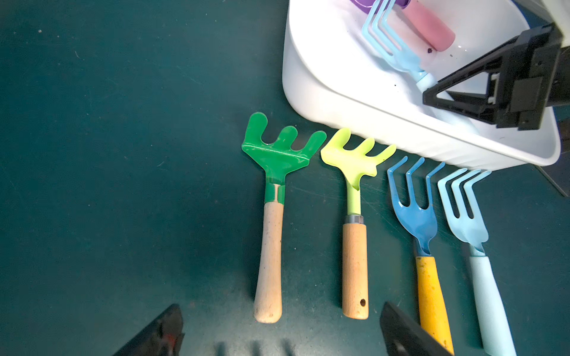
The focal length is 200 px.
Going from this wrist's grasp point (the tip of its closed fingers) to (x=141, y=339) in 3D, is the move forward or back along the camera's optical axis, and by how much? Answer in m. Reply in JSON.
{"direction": "back", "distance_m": 0.026}

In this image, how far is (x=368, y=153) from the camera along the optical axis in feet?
0.761

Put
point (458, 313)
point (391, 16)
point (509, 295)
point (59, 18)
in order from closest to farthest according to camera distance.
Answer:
point (59, 18)
point (458, 313)
point (509, 295)
point (391, 16)

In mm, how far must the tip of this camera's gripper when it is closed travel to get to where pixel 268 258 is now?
64

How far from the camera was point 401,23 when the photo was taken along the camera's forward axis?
11.83 inches

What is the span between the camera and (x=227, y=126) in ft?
0.636

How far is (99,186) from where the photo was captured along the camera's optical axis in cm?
15.4

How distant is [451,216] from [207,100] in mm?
311

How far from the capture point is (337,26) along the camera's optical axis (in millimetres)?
262

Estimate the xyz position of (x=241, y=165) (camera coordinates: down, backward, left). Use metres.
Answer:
(-0.018, -0.190, 0.039)

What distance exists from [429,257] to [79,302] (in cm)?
30.7

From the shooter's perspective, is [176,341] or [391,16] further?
[391,16]

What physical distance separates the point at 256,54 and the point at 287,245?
195mm

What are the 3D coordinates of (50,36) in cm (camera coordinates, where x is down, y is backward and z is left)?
(-11.7, -16.7, 19.4)

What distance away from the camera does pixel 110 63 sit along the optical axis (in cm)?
17.6

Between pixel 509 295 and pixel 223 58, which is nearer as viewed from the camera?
pixel 223 58

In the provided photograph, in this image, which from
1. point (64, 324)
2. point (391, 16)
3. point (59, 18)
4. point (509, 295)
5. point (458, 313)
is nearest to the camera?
point (64, 324)

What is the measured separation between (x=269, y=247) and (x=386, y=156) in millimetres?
156

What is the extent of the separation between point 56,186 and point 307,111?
20.8 cm

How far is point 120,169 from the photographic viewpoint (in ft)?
0.527

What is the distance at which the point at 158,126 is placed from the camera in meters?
0.176

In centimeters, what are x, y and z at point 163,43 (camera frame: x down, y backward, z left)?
(-12.9, -19.4, 11.6)

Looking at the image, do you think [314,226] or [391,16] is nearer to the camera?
[314,226]

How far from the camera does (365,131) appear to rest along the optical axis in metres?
0.204

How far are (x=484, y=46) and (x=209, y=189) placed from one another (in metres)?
0.453

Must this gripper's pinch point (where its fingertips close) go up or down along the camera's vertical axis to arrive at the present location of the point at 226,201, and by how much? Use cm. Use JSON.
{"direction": "up", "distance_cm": 3.7}

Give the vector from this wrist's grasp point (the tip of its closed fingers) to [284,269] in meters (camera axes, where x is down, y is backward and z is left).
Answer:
(0.021, -0.085, -0.002)
